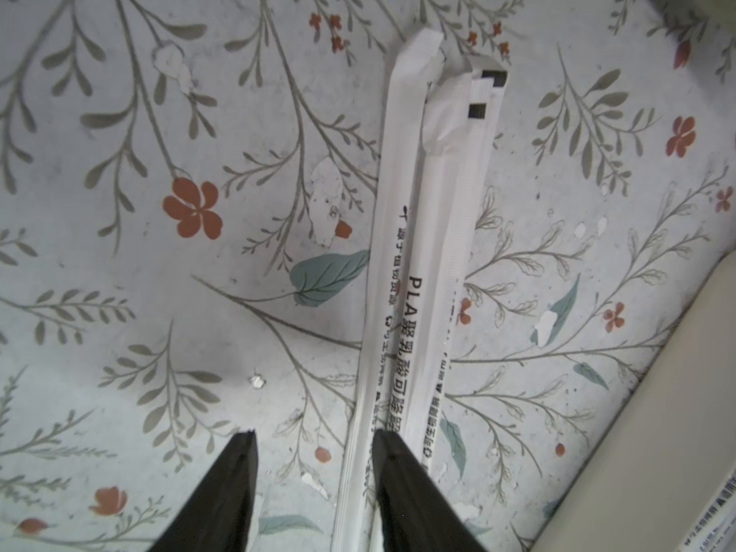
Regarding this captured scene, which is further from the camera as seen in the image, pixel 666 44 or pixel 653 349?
pixel 653 349

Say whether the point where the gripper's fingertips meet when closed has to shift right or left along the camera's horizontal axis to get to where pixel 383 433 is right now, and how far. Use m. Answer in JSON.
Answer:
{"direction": "right", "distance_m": 0.018}

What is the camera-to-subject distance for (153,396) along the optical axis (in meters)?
0.095

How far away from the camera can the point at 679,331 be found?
17.5cm

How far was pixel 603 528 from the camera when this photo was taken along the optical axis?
0.158 meters

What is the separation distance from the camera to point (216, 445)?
0.348ft

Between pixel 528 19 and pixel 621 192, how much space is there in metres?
0.078

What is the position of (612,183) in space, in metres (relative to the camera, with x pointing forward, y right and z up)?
(0.141, 0.097, 0.035)

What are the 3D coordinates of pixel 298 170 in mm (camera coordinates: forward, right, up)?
(96, -23, 32)

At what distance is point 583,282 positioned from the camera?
15.1 centimetres

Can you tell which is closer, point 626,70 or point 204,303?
point 204,303

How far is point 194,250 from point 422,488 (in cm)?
8.6

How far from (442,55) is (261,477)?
0.154m

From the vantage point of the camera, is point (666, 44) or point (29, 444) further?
point (666, 44)

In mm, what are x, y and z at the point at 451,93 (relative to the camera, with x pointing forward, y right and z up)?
(107, 26, 57)

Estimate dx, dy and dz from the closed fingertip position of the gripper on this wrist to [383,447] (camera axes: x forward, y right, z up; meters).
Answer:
(-0.007, 0.018, 0.005)

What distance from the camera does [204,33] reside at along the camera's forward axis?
8.0 cm

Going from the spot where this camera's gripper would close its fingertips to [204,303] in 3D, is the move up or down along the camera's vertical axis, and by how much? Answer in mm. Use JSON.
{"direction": "up", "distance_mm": 41}

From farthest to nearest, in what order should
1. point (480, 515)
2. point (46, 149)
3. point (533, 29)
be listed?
point (480, 515), point (533, 29), point (46, 149)

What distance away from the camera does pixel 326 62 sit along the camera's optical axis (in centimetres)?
9.2

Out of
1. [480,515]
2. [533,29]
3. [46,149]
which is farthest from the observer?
[480,515]

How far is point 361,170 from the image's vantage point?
10.3 centimetres

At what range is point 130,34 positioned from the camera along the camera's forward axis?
74 millimetres

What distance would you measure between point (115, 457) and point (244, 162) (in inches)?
4.07

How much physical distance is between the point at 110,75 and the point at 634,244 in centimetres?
20.8

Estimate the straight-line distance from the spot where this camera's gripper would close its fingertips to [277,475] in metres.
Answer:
0.038

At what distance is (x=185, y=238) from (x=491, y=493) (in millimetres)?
175
